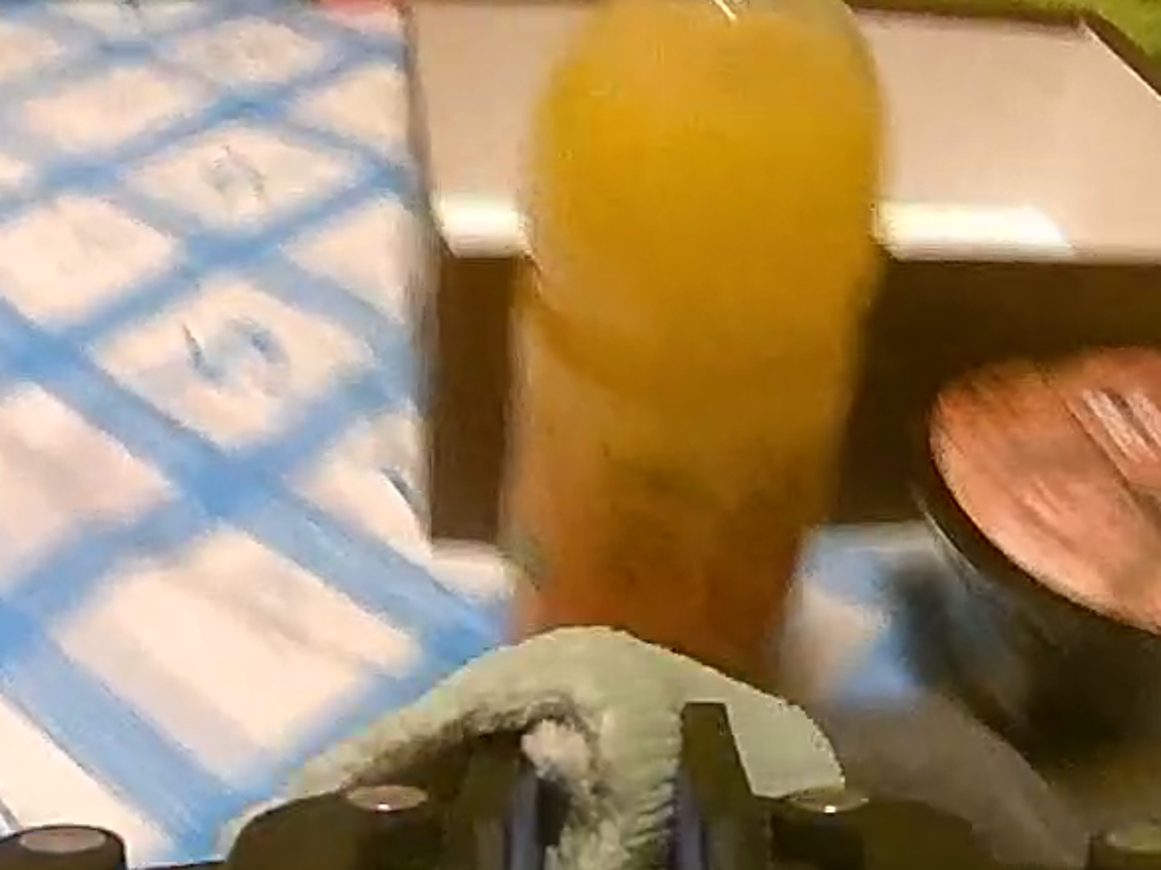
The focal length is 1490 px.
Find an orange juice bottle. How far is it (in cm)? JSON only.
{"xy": [714, 132], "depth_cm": 32.3}
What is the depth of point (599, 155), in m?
0.33
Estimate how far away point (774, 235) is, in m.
0.33
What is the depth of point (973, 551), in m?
0.42
